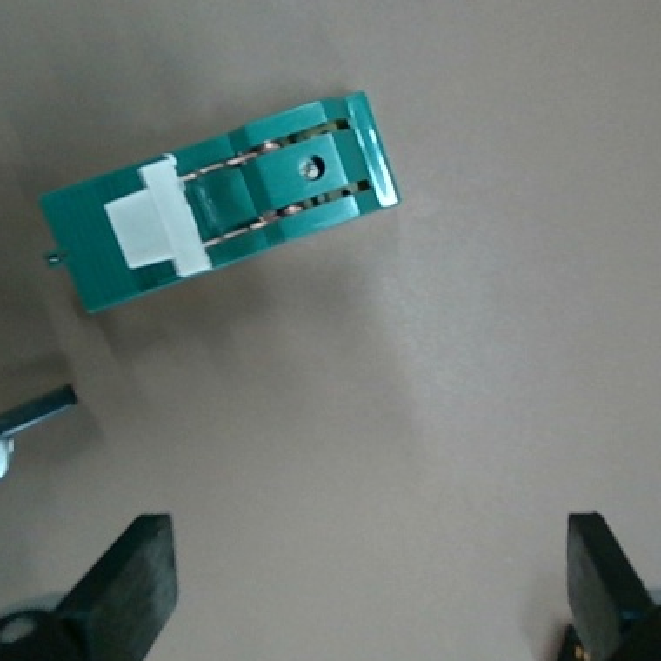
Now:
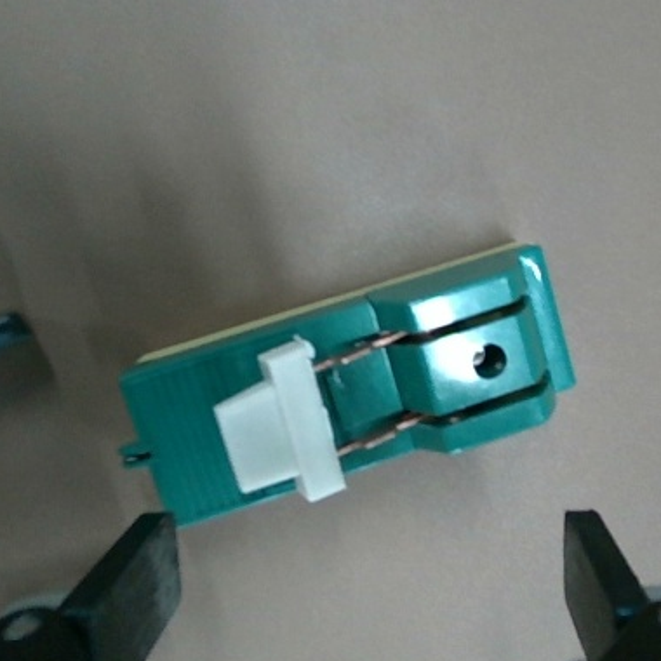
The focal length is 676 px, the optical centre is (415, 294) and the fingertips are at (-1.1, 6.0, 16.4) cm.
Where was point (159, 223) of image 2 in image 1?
[66, 84]
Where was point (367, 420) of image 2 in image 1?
[229, 223]
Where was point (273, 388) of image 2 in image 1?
[148, 190]
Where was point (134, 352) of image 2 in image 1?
[51, 185]
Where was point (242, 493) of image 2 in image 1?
[132, 272]
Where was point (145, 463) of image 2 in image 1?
[62, 262]
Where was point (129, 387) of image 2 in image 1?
[46, 203]
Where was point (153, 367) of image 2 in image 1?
[62, 185]
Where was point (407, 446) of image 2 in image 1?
[264, 242]
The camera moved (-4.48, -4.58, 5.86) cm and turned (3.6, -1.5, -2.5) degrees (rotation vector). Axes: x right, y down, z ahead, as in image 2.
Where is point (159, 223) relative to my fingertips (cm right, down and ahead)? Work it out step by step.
In image 1: (66, 84)
Lens distortion: small
With the camera's turn undone = (66, 84) rotated by (-3.6, 1.5, 2.5) degrees = (102, 118)
Parallax in y = 118 − 223 = -105 px
Pixels from centre = 118 − 294 = -176 px
Depth = (focal length × move down − pixels from centre × move ahead) / parallax = (676 × (-4.58) − (-176) × 5.86) / (-105) = (-3096.08 − (-1031.36)) / (-105) = -2064.72 / (-105) = 19.7 cm
Right of the camera = (x − centre x) × depth / focal length = (159 − 415) × 19.7 / 676 = -7.5 cm
Down from the camera = (y − centre y) × depth / focal length = (223 − 294) × 19.7 / 676 = -2.1 cm
Offset = (right, down, depth) − fingertips = (-7.5, -2.1, 19.7) − (-1.1, 6.0, 16.4) = (-6.4, -8.1, 3.3) cm
If I closed now, would that point be between the fingertips? no
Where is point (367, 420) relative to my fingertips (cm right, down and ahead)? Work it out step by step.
In image 1: (229, 223)
Lens distortion: small
With the camera's turn undone = (229, 223) rotated by (-3.6, 1.5, 2.5) degrees = (251, 258)
Parallax in y = 258 − 420 = -162 px
Pixels from centre = 258 − 294 = -36 px
Depth = (focal length × move down − pixels from centre × move ahead) / parallax = (676 × (-4.58) − (-36) × 5.86) / (-162) = (-3096.08 − (-210.96)) / (-162) = -2885.12 / (-162) = 17.8 cm
Right of the camera = (x − centre x) × depth / focal length = (367 − 415) × 17.8 / 676 = -1.3 cm
Down from the camera = (y − centre y) × depth / focal length = (420 − 294) × 17.8 / 676 = 3.3 cm
Offset = (right, down, depth) − fingertips = (-1.3, 3.3, 17.8) − (-1.1, 6.0, 16.4) = (-0.2, -2.7, 1.4) cm
If I closed now, would that point be between the fingertips? no
